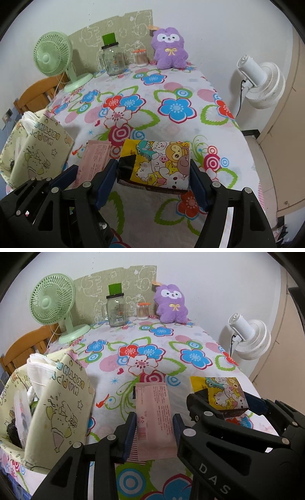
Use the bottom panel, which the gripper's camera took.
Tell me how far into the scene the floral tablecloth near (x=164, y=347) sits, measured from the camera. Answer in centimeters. ~29.6 centimeters.
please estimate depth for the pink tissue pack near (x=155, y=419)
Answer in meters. ~0.117 meters.
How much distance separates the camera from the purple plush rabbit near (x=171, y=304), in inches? ~15.4 inches.
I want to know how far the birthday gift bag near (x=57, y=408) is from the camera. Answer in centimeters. ~8.7 centimeters.
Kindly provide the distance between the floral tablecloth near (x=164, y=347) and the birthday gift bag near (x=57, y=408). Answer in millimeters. ~272 millimeters.
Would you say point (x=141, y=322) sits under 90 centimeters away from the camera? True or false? True.
